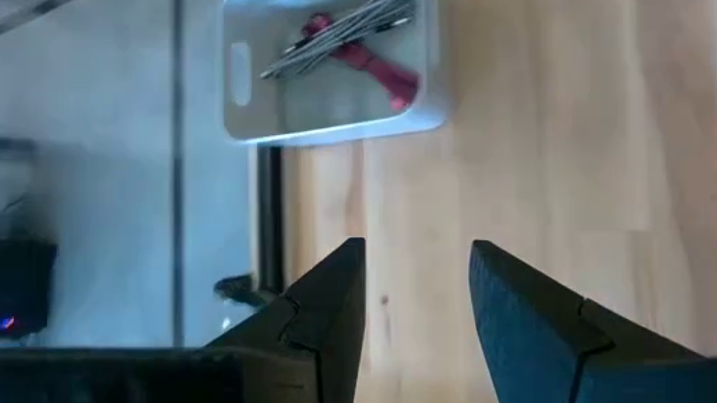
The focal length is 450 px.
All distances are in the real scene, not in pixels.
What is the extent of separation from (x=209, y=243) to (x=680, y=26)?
5.719 feet

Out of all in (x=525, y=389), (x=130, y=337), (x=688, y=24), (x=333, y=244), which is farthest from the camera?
(x=130, y=337)

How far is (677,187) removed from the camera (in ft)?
0.92

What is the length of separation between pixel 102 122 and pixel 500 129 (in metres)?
2.39

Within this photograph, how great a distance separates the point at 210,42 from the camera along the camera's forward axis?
72.60 inches

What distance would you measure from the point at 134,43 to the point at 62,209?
0.98 m

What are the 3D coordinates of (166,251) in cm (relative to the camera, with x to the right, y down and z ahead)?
(-81.7, 21.4, 195.3)

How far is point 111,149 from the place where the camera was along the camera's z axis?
221.5 cm

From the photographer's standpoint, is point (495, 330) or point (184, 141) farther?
point (184, 141)

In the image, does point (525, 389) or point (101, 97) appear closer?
point (525, 389)

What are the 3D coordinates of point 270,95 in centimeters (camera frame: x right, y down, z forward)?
(-8.6, -10.3, 44.0)

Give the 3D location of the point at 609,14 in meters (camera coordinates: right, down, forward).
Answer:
(0.178, -0.133, 0.303)

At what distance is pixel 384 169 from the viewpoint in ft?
1.31

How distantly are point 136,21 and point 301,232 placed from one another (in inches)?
85.69

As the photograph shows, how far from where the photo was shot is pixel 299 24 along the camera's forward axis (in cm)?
43.9

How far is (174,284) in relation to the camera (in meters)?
1.92

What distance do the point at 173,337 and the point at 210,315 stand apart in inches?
10.28

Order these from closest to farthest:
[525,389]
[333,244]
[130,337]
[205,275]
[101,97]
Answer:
[525,389]
[333,244]
[205,275]
[130,337]
[101,97]

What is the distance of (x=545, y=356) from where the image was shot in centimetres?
6.8

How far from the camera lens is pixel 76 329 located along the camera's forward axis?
7.602ft

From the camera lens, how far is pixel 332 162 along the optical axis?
1.412 ft

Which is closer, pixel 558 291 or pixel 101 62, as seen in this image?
pixel 558 291

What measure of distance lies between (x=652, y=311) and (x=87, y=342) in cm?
256.7
